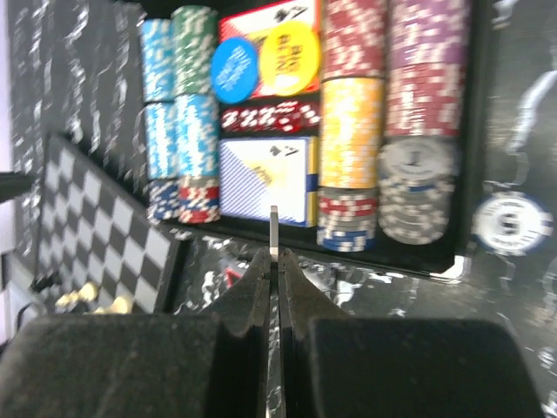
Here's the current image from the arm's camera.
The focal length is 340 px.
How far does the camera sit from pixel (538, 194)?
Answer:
19.9 centimetres
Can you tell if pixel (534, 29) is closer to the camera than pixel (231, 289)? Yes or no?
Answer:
No
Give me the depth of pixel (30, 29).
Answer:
52.3 centimetres
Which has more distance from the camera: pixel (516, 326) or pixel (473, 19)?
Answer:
Pixel (516, 326)
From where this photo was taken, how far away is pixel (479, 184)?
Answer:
21.4 centimetres
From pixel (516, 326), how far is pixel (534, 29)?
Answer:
17.7 centimetres
